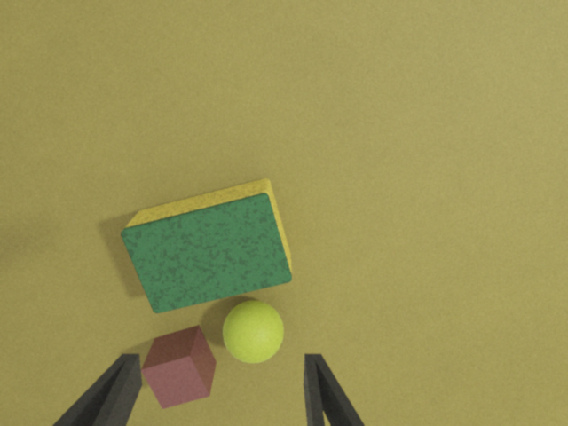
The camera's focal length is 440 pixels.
(1) Looking at this photo, what's the depth of the ball at (253, 331) in cm?
Solution: 27.2 centimetres.
(2) Calculate the distance from point (275, 183) to the sponge at (209, 247). [cm]
Solution: 5.8 centimetres.
(3) How much farther from the camera is point (319, 263) than the sponge at (209, 247) in cm?
Solution: 4.4 centimetres.
(4) I'd like to know the distance between point (209, 67) and the ball at (253, 331). [cm]
Solution: 15.9 centimetres.
(5) Could you estimate how far point (209, 67) is from the camera in cm?
Solution: 25.3 centimetres.
(6) Compute the depth of the cube at (179, 367) in camera coordinates. [cm]
Solution: 28.3 centimetres.
(7) How far does the camera sit from point (497, 228) in cm?
Solution: 28.9 centimetres.
